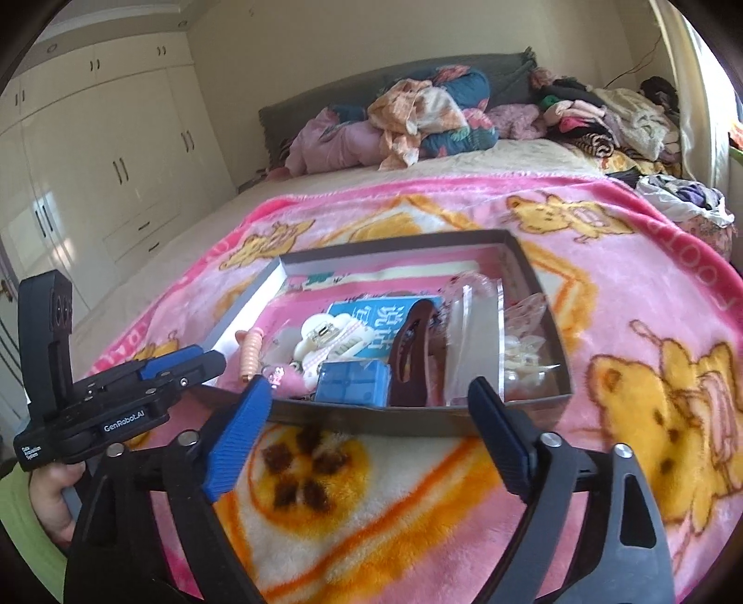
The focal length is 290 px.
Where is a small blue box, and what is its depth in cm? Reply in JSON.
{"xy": [353, 384], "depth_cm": 16.5}
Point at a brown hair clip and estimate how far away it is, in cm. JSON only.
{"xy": [413, 353], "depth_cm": 18.8}
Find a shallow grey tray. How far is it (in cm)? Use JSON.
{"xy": [381, 425], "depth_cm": 16.4}
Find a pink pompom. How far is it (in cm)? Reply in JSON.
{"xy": [286, 379], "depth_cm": 19.8}
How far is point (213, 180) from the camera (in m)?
2.39
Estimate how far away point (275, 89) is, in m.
1.88
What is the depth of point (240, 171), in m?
2.51
